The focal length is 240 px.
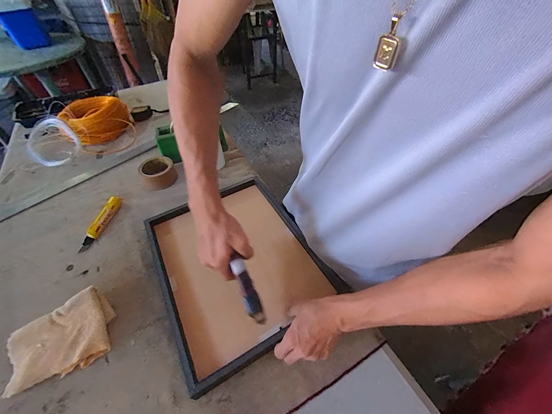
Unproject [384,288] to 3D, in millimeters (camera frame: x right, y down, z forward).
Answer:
(140, 105, 314)

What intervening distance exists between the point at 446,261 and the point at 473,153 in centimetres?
16.8

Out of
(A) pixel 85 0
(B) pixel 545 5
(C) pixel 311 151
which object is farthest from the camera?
(A) pixel 85 0

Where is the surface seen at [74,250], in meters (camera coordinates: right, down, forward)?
(-0.478, 0.104, 0.576)

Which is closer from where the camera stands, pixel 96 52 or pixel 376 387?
pixel 376 387

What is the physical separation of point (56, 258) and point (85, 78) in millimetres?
2143

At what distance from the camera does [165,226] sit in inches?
23.63

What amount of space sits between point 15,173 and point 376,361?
1117 mm

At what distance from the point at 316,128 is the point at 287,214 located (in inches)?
13.53

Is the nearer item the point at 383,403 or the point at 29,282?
the point at 383,403

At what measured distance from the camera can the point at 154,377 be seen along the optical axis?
1.324 feet

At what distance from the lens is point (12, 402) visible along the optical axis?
1.272 ft

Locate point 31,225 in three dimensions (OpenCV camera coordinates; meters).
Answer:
(-0.636, 0.048, 0.631)

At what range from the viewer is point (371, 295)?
320 mm

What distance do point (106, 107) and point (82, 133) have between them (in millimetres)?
124

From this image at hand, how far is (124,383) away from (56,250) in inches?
15.12

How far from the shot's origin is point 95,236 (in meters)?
0.602

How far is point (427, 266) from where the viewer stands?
0.942 feet

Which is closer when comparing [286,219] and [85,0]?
[286,219]

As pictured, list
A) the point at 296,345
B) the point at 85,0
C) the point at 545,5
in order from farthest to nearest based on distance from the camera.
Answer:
the point at 85,0 → the point at 296,345 → the point at 545,5

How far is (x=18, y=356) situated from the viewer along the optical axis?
40.7cm

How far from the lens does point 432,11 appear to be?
0.126 meters

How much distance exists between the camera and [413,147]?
18.2cm
